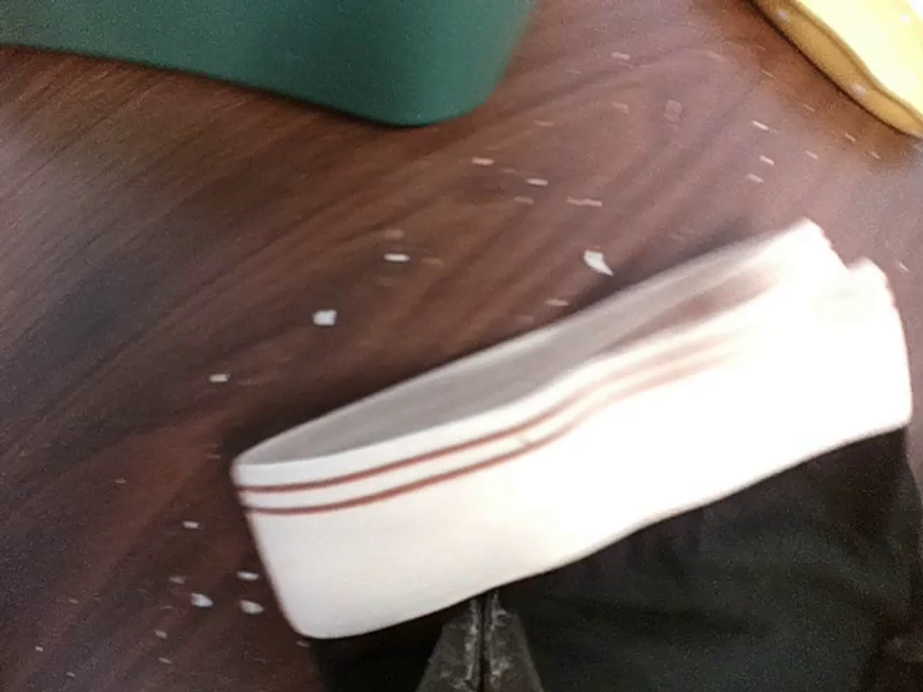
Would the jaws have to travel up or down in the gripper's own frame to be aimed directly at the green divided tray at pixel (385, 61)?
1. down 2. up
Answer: 2. up
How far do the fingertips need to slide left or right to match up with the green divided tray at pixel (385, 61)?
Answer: Left: 2.0 cm.
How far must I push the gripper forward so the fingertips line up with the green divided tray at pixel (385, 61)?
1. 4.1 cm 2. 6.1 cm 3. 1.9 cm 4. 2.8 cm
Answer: 1. 4.1 cm
